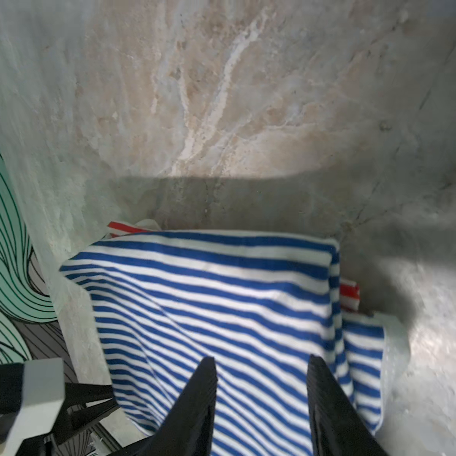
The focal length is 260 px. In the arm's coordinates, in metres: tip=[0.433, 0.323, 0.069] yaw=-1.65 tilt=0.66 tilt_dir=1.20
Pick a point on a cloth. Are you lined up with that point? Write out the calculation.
Cloth: at (233, 296)
Spot straight below the gripper: (296, 325)
Error right in the picture: about -0.036 m
Error up in the picture: about 0.001 m
Picture right, in the arm's axes = (cos(yaw), sin(yaw)) = (cos(-1.65), sin(-1.65)) = (-0.079, -0.997)
Picture up, in the arm's axes = (-sin(yaw), cos(yaw)) = (0.997, -0.079)
Move = error right * picture right + error up * picture up = -0.036 * (-0.079, -0.997) + 0.001 * (0.997, -0.079) = (0.004, 0.036) m
Target = tip + move = (0.433, 0.323) + (0.004, 0.036) = (0.437, 0.359) m
Distance to move = sqrt(0.004^2 + 0.036^2) = 0.036 m
Lined up (within 0.02 m)? 0.036 >= 0.02, so no
